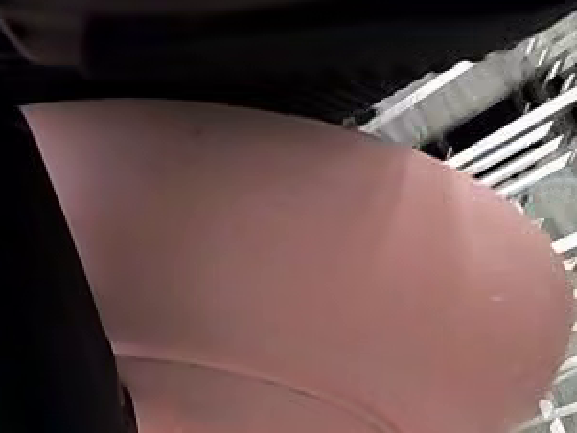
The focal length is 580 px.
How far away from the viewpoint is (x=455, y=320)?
4.65 inches

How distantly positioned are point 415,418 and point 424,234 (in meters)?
0.050

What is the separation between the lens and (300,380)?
0.102m

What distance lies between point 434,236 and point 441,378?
35 millimetres

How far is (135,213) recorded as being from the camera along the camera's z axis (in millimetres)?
87

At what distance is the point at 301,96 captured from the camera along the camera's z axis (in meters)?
0.085

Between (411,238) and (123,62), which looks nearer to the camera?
(123,62)

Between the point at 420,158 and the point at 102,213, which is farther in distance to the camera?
the point at 420,158

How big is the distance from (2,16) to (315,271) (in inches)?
2.41

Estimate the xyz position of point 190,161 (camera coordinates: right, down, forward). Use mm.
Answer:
(-15, -8, 89)

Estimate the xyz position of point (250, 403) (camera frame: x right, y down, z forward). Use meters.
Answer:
(-0.009, 0.045, 0.137)

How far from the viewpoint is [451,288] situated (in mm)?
115

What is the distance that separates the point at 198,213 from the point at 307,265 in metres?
0.020

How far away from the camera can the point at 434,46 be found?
0.073 metres

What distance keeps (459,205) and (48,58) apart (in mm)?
78

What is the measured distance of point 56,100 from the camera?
7.3 centimetres

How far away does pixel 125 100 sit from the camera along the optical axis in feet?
0.274

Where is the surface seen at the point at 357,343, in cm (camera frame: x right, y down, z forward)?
(1.2, 2.3, 10.6)

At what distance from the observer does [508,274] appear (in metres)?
0.122

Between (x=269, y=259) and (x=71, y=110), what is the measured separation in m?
0.038

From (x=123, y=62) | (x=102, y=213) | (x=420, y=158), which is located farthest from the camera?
(x=420, y=158)

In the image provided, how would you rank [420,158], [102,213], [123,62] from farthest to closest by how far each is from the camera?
[420,158] > [102,213] > [123,62]
